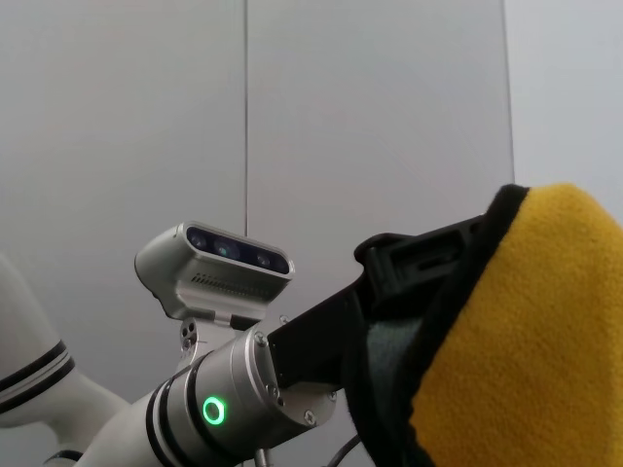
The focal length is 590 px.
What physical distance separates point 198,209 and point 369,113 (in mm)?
251

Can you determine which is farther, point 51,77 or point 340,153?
point 340,153

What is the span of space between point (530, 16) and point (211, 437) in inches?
29.30

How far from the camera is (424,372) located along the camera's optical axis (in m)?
0.19

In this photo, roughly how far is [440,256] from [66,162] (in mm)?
489

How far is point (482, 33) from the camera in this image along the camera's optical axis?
82.7 centimetres

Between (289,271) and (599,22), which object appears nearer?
(289,271)

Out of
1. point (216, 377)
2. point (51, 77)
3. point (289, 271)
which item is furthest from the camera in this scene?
point (51, 77)

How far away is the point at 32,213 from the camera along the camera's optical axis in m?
0.58

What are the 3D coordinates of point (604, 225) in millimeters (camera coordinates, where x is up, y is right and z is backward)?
(3, 90, -187)

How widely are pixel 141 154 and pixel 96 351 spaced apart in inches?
8.09

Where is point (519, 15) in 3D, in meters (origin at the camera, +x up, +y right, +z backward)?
(0.307, 0.281, -0.830)

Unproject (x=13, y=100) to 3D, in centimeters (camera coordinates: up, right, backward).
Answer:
(13.1, -29.8, -58.2)

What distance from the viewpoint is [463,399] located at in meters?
0.19

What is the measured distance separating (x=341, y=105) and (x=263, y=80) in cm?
10.1

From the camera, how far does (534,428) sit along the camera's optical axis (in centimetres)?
18.4

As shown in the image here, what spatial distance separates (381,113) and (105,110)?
327 millimetres

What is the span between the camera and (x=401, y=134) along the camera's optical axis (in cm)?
75.3

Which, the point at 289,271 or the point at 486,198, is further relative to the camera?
the point at 486,198

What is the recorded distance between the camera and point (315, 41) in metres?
0.72

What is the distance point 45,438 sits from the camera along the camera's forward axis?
1.799 feet

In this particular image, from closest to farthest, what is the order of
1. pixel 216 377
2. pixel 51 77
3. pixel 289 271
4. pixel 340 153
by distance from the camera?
pixel 216 377
pixel 289 271
pixel 51 77
pixel 340 153

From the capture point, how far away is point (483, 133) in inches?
31.76
